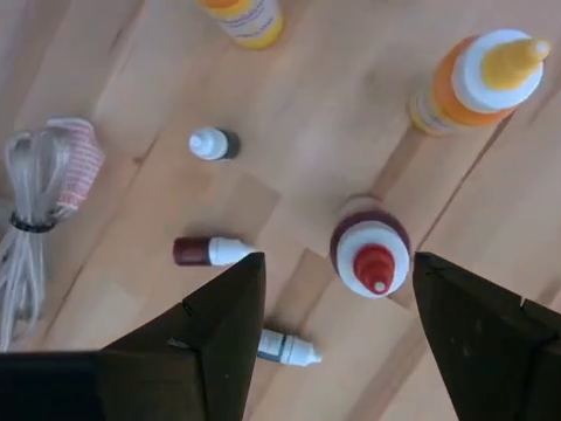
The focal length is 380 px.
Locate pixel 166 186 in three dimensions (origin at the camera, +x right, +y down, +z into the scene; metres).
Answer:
(-0.073, -0.016, 0.253)

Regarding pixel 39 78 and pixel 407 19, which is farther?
pixel 39 78

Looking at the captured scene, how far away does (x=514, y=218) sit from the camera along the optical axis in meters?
0.22

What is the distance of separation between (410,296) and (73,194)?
21.2 cm

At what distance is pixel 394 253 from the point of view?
5.39 inches

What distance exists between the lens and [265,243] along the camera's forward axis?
24.6cm

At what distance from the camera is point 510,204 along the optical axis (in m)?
0.22

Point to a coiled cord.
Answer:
(34,186)

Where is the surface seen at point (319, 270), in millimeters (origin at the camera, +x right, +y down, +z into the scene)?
(26, 38, 243)

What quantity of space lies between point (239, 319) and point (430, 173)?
0.595 ft

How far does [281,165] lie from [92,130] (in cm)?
12.2

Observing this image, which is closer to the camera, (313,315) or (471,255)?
(471,255)

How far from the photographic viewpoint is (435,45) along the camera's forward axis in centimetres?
21.3

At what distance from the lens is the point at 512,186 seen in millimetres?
216

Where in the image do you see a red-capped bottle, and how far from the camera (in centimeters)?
(371, 253), 13.5 centimeters

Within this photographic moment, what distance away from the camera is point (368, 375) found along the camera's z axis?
246 mm

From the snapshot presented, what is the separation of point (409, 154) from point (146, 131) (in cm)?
16.6

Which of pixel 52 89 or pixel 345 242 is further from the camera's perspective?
pixel 52 89

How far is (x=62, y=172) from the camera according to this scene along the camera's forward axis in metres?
0.23
